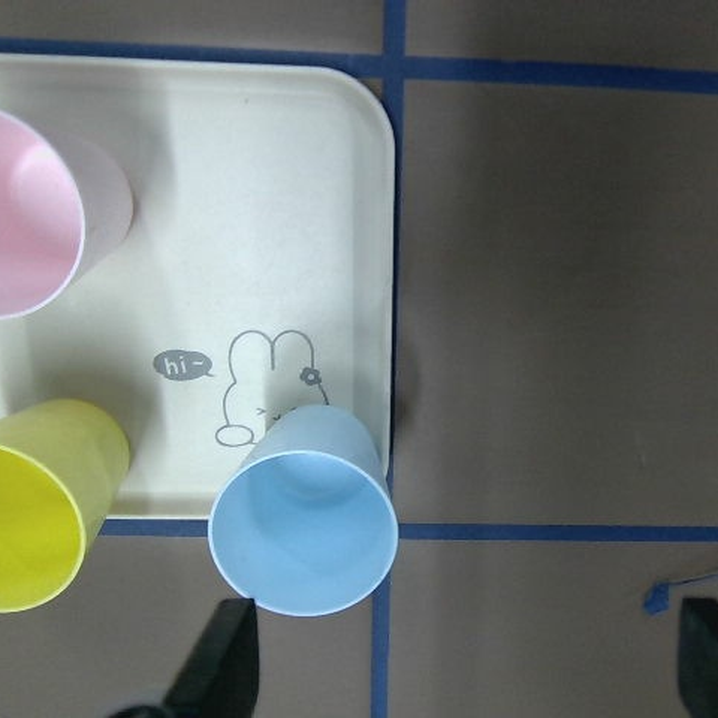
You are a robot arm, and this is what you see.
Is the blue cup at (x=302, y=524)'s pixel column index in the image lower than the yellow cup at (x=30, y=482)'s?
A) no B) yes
A) no
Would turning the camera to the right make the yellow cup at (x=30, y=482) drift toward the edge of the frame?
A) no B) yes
B) yes
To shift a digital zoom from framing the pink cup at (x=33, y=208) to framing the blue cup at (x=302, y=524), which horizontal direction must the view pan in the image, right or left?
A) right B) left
A) right
